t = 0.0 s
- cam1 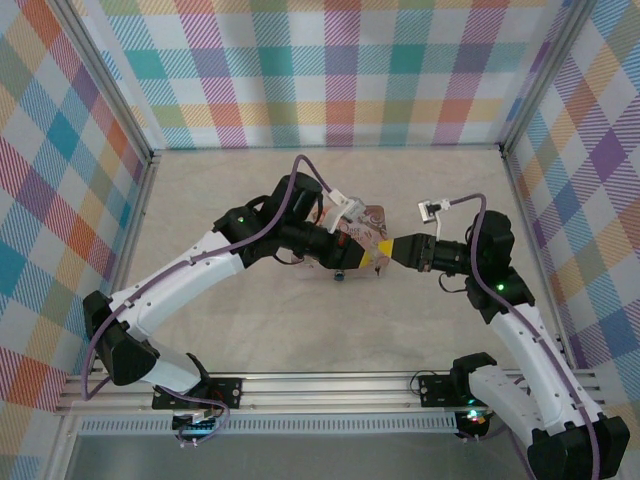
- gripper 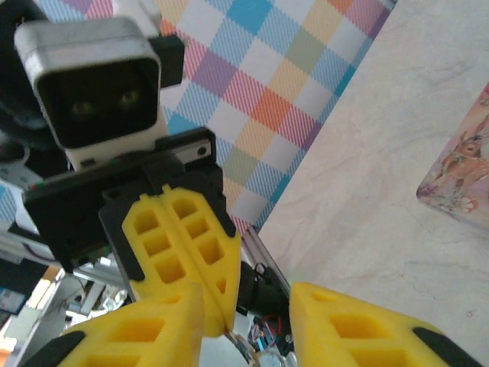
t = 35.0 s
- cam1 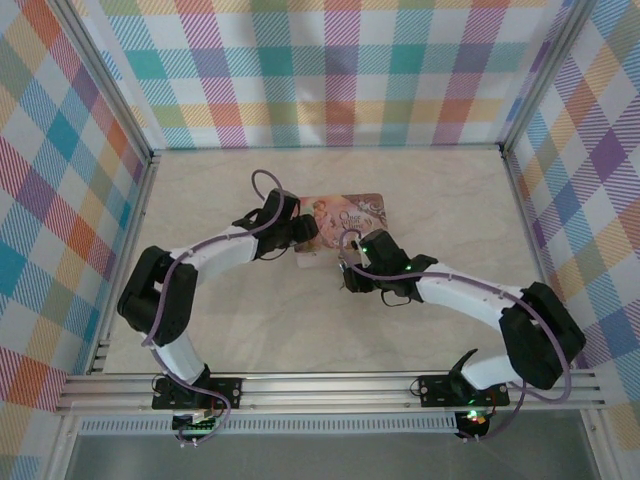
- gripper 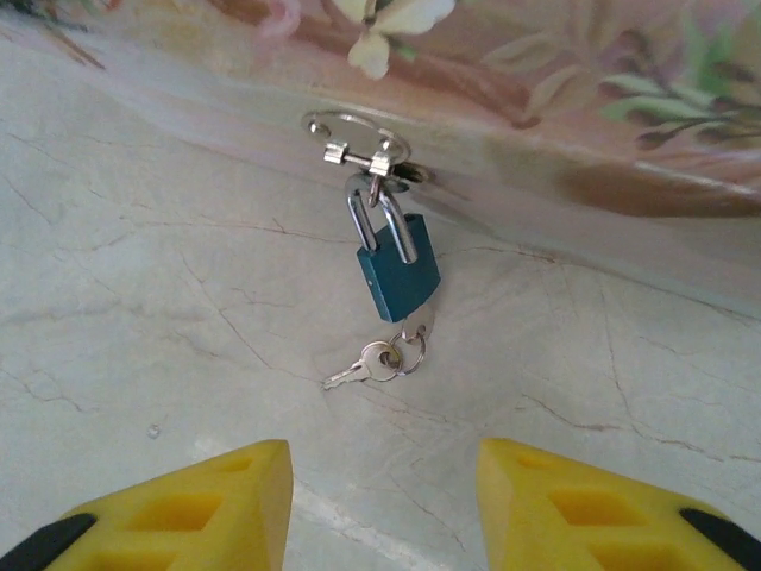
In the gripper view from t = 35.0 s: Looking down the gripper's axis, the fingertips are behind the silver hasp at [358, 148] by three centimetres.
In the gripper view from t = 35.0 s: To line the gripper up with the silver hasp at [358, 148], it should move one centimetre to the left and six centimetres up.
